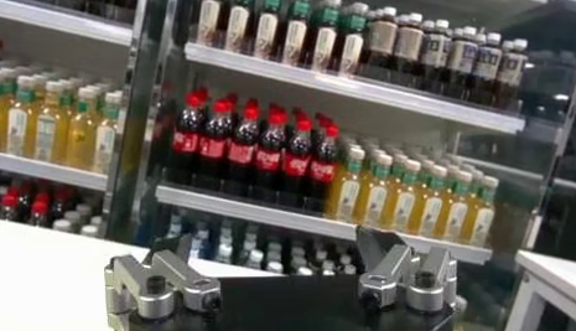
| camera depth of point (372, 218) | 43 inches. |
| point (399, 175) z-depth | 43 inches. |
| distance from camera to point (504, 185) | 44 inches. |
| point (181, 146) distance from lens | 39 inches. |
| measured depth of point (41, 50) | 48 inches. |
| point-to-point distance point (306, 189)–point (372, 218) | 7 inches. |
